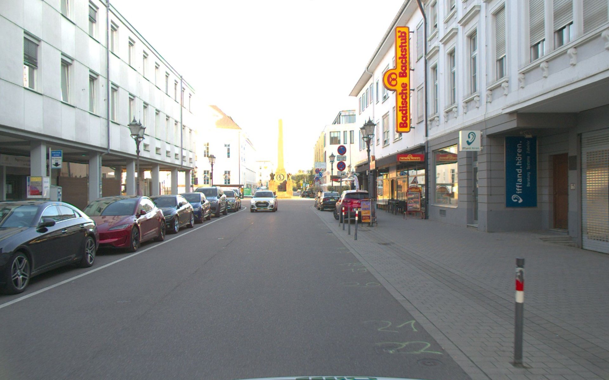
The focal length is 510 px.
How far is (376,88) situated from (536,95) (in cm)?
2847

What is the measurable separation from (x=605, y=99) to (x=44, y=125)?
20.3 metres

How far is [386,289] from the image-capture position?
26.1ft

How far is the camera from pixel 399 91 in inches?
1140

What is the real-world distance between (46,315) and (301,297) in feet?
10.8

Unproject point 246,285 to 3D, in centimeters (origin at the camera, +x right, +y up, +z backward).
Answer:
(-104, -154, -843)

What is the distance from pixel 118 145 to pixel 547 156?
2331 centimetres

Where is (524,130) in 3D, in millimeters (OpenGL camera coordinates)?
(7632, 1901, -18208)

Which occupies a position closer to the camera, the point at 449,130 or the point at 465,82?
the point at 465,82

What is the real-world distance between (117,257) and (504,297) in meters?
8.92

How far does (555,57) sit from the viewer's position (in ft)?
43.9

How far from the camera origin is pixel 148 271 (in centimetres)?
998

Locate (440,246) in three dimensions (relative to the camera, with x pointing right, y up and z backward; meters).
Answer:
(3.69, -1.60, -14.44)

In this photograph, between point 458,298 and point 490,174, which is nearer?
point 458,298

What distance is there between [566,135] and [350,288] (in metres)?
12.0

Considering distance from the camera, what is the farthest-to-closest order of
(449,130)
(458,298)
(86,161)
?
(86,161) > (449,130) > (458,298)

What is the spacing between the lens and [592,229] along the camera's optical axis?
1569cm

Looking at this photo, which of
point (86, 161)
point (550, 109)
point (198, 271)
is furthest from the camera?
point (86, 161)

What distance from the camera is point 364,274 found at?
948cm

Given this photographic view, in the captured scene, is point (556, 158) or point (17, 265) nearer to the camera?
point (17, 265)

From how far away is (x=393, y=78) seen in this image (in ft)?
94.9

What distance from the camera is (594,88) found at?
38.9ft

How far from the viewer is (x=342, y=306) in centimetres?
690
